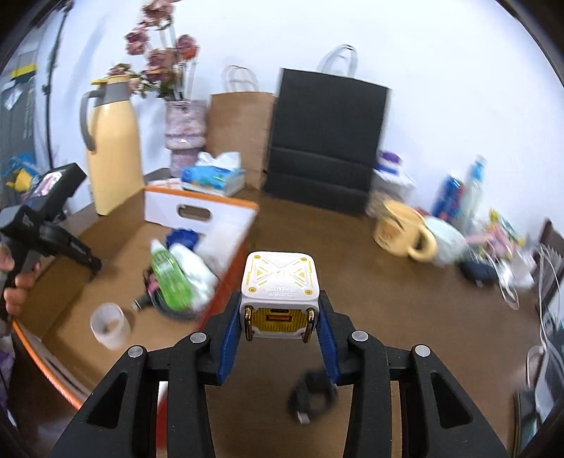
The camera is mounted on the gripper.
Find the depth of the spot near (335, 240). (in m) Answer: Roughly 0.404 m.
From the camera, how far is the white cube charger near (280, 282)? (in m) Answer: Roughly 0.108 m.
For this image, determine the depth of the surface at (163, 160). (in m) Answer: Looks like 0.703 m.
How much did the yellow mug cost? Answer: I can't tell the mug's price from a photo.
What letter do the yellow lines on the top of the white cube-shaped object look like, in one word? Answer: X
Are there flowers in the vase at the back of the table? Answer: Yes, there are dusty pink flowers in the vase.
